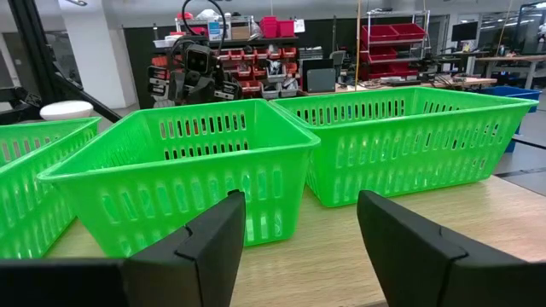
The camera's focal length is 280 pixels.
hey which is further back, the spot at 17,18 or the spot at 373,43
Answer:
The spot at 373,43
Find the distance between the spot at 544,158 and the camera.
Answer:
2.43 m
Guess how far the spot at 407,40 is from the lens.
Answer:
3.29 m
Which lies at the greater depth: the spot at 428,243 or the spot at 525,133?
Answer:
The spot at 525,133
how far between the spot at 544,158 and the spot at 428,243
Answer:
3.36 m
